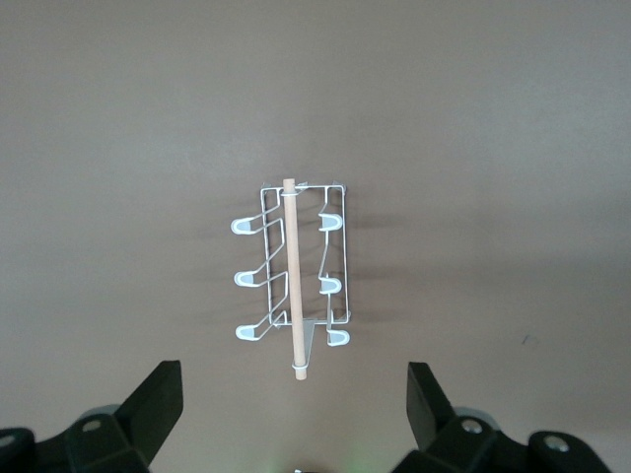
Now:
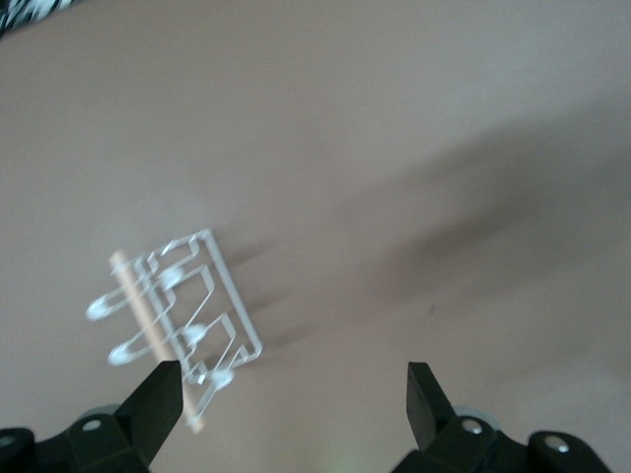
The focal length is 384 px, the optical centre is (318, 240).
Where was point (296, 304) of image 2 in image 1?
[399, 286]
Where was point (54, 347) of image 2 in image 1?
[146, 244]
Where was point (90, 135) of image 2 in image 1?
[262, 47]
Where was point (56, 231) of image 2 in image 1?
[191, 131]
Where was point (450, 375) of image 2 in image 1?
[516, 406]
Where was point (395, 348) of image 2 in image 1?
[476, 362]
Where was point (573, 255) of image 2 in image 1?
out of view
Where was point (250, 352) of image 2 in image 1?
[336, 318]
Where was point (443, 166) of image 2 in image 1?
[596, 205]
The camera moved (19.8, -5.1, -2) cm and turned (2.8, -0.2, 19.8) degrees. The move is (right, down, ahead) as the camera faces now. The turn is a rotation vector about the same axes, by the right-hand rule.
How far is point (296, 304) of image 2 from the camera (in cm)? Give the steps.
Match in image 1: (399, 286)
Lens distortion: small
Corrected for the turn = (399, 286) rotated by (-2.8, 0.2, -19.8) degrees = (415, 274)
Shift in x = 415 - 296 = 119 px
Pixels from centre = 415 - 318 = 97 px
Depth = (focal length × move right - pixels from centre × move ahead) / shift = (384 × 19.8 - 97 × (-2)) / 119 = (7603.2 - (-194)) / 119 = 7797.2 / 119 = 65.5 cm
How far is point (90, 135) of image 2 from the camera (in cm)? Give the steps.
Match in image 1: (262, 47)
Lens distortion: small
Corrected for the turn = (262, 47) rotated by (-2.8, 0.2, -19.8) degrees = (207, 99)
Shift in x = 207 - 90 = 117 px
Pixels from centre = 207 - 318 = -111 px
Depth = (focal length × move right - pixels from centre × move ahead) / shift = (384 × 19.8 - (-111) × (-2)) / 117 = (7603.2 - 222) / 117 = 7381.2 / 117 = 63.1 cm
